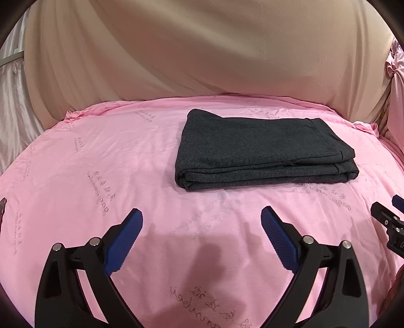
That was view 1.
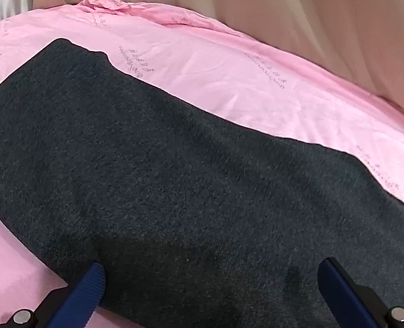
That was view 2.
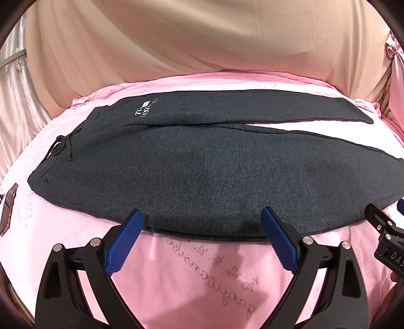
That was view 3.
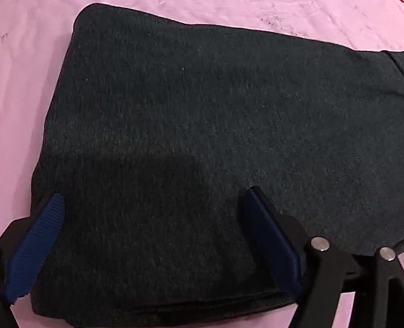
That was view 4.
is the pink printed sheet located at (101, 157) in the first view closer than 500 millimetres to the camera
yes
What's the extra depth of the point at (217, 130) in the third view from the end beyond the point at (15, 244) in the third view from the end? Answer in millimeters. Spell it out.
eighty-six millimetres
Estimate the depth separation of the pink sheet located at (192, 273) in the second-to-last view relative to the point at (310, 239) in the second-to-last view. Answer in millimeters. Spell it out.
thirty-eight millimetres
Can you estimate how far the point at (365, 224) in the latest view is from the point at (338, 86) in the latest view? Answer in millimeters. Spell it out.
one hundred four millimetres
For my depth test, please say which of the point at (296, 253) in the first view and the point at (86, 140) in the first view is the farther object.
the point at (86, 140) in the first view
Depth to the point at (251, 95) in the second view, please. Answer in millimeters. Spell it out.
three hundred seven millimetres
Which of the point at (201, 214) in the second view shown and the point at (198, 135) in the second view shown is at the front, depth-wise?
the point at (201, 214) in the second view shown
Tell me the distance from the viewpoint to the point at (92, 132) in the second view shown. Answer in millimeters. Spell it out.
one hundred sixty millimetres
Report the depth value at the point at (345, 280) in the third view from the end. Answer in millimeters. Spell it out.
eighty-two millimetres
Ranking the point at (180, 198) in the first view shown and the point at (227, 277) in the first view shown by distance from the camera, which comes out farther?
the point at (180, 198) in the first view shown
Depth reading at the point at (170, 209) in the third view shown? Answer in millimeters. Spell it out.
one hundred thirty-eight millimetres
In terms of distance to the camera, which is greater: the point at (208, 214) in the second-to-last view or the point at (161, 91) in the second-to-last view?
the point at (161, 91) in the second-to-last view
